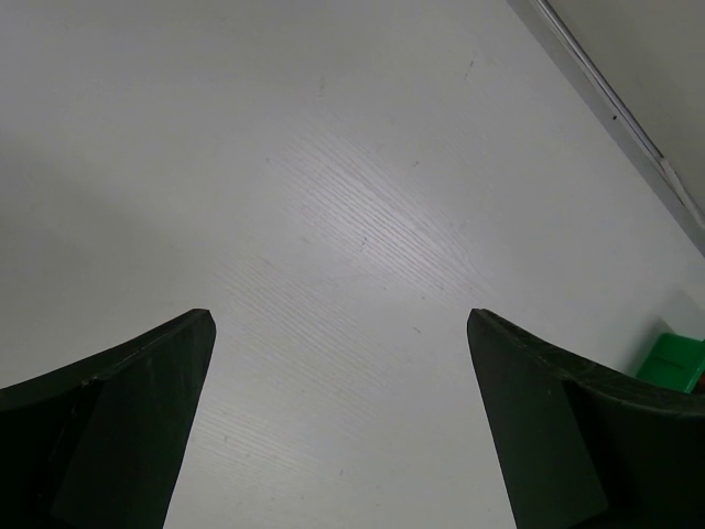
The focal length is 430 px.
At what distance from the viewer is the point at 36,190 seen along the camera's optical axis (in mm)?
271

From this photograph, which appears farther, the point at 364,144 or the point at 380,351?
the point at 380,351

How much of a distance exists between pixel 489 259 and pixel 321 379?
189 mm

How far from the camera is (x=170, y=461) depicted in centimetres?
11.6

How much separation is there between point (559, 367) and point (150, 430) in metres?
0.097

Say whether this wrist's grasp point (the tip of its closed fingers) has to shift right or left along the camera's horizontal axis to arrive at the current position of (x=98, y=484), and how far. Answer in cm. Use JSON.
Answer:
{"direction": "left", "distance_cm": 4.5}

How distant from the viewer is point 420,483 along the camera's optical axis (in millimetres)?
425

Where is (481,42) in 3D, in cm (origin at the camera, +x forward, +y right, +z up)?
(35.8, 10.6, 19.1)

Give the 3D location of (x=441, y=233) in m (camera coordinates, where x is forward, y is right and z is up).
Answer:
(0.378, 0.075, 0.033)

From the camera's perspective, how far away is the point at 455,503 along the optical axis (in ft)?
1.467

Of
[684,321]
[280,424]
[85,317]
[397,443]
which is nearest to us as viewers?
[85,317]

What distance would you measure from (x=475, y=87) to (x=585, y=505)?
35.2 centimetres

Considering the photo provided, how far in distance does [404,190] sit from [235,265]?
149 mm

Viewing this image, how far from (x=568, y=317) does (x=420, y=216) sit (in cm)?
21.3

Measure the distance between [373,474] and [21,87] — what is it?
40.1cm

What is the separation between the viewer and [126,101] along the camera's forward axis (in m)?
0.278

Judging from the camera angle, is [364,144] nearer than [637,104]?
Yes

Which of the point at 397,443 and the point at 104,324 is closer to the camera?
the point at 104,324

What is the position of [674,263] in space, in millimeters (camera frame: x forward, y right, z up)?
(494, 370, 8)

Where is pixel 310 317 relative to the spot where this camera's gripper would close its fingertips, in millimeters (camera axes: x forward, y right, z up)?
(201, -31, -22)

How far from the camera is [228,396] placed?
1.115ft

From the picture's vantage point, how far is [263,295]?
33.4 centimetres

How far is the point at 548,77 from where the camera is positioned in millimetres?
387

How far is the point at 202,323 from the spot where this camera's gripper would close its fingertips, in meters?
0.045

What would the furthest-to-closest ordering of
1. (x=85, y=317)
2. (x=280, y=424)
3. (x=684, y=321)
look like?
(x=684, y=321) > (x=280, y=424) > (x=85, y=317)

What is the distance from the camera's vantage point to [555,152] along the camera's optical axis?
406 millimetres

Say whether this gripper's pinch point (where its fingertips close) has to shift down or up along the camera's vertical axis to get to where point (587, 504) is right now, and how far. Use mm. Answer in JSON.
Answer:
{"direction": "down", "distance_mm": 26}
